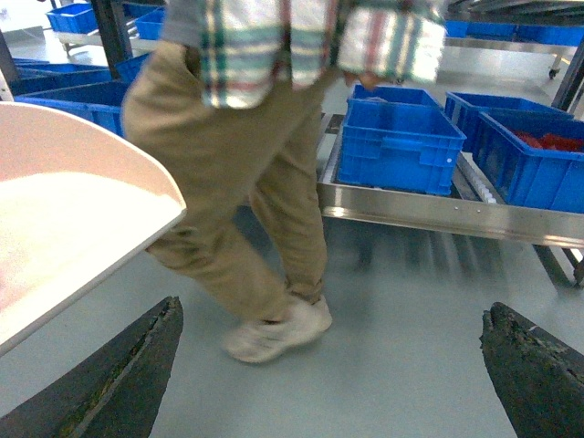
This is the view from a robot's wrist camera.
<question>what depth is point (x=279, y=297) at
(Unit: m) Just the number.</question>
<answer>0.900</answer>
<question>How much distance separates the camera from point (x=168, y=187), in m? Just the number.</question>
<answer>0.288</answer>
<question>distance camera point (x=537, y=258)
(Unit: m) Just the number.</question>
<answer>1.334</answer>
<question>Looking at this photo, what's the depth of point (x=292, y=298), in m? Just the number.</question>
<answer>0.988</answer>
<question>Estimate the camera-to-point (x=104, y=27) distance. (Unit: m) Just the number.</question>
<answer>1.597</answer>
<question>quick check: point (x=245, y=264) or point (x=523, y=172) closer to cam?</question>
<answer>point (x=245, y=264)</answer>
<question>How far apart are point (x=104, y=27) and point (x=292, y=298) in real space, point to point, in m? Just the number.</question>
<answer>1.486</answer>
